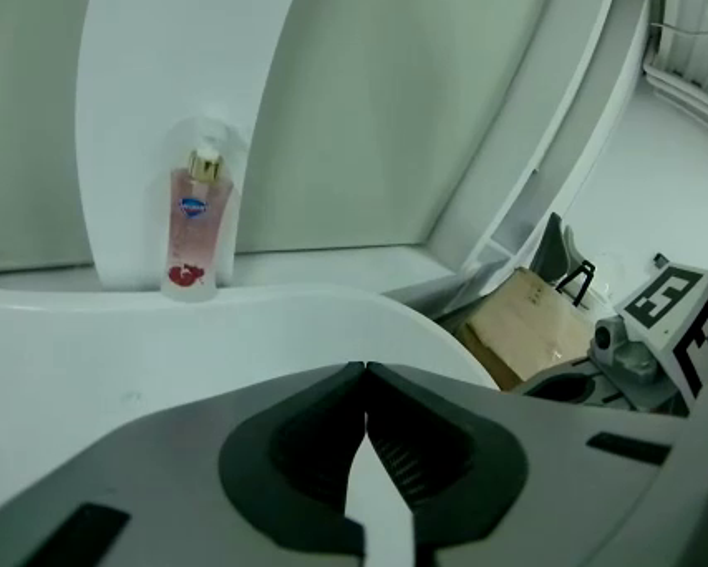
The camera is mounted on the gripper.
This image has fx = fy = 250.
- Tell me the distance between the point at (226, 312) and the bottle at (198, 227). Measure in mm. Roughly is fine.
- 158 mm
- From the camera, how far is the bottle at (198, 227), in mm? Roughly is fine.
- 265 mm
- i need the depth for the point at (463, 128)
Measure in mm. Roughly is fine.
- 652 mm
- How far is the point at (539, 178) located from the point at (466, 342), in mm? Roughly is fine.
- 1392 mm
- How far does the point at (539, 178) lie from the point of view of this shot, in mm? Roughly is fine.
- 1247 mm
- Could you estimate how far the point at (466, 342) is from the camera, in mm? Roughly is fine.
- 526 mm
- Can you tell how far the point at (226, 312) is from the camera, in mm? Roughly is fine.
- 377 mm
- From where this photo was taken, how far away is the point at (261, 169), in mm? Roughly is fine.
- 447 mm
